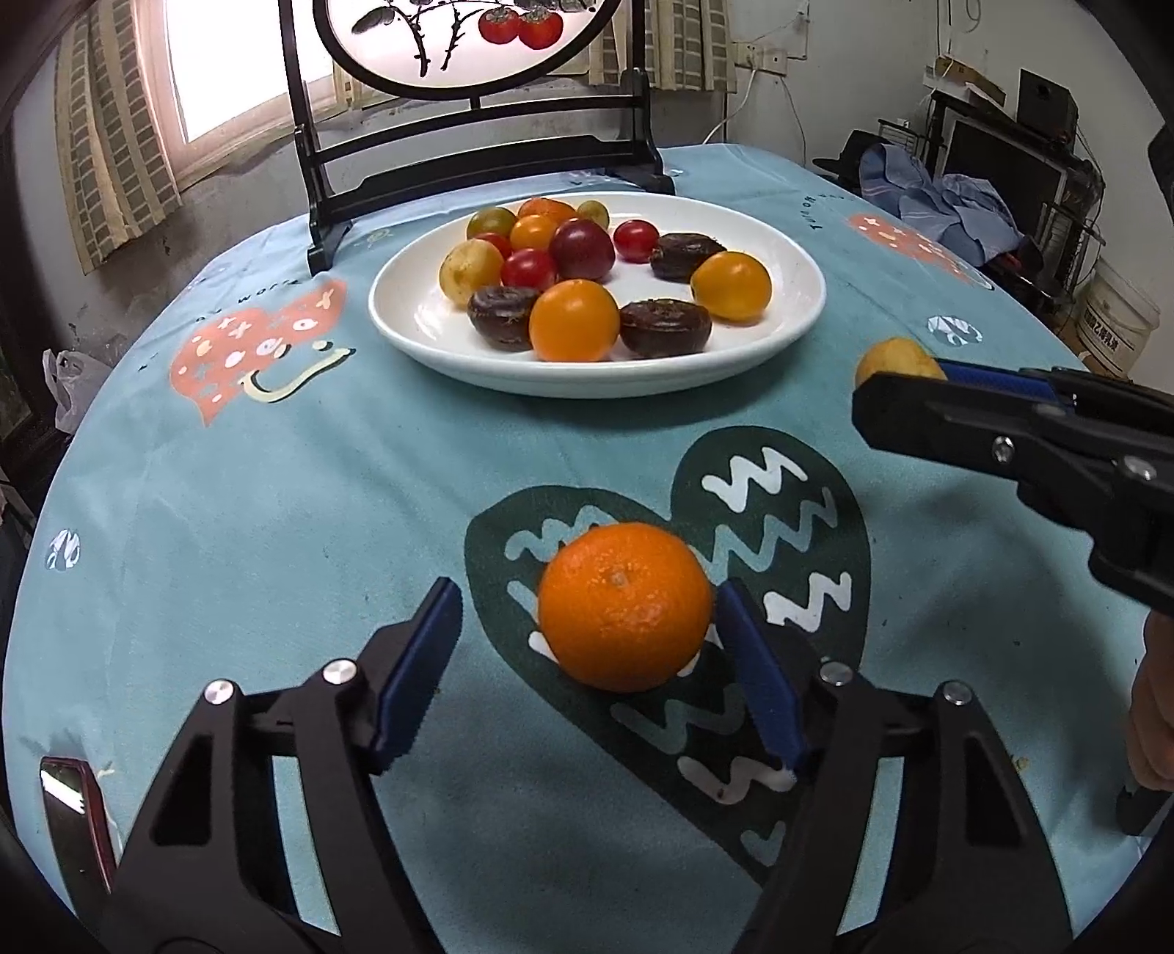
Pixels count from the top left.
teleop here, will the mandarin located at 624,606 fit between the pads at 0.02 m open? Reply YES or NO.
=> NO.
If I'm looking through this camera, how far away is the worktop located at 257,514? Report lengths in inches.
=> Around 6.1 in.
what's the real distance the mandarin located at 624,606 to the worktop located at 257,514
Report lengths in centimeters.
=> Around 16.1 cm.
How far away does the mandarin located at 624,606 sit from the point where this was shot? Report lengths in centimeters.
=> Around 10.1 cm.
